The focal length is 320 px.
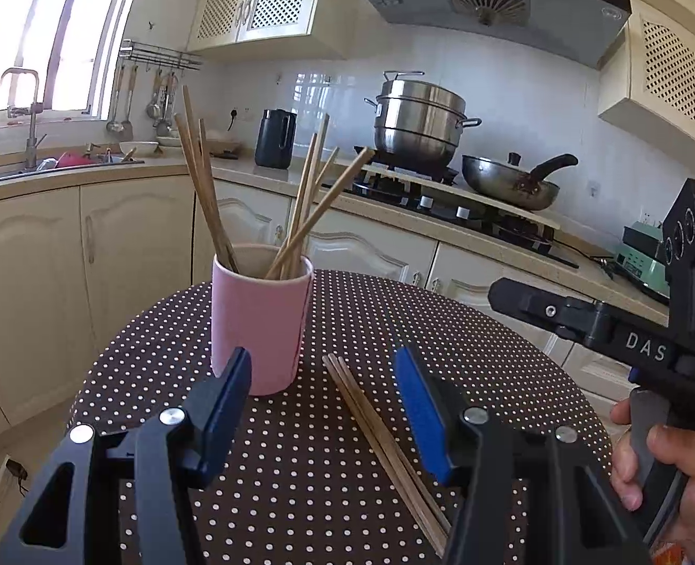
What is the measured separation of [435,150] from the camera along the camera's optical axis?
0.848 m

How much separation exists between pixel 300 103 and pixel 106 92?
2.975 feet

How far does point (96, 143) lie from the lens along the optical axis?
95.3 cm

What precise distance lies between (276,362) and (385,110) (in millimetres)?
845

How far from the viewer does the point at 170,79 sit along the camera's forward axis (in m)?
1.145

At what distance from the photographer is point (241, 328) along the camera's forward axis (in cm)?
22.5

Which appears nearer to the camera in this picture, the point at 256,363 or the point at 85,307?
the point at 256,363

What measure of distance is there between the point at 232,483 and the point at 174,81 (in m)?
1.657

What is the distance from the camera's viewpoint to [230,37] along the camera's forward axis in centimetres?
103.0

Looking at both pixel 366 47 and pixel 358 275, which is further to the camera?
pixel 366 47

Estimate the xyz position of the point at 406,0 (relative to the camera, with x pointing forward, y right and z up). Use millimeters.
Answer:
(812, 237, 989)

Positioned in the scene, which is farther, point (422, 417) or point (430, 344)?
point (430, 344)

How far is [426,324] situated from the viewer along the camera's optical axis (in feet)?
1.422

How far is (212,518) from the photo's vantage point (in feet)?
0.469

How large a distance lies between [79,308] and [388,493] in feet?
3.060

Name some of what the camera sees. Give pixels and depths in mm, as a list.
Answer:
- dotted table (503,340): 434 mm

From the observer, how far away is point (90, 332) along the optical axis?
73.9 centimetres

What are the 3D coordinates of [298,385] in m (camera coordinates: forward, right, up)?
(0.276, -0.042, -0.091)
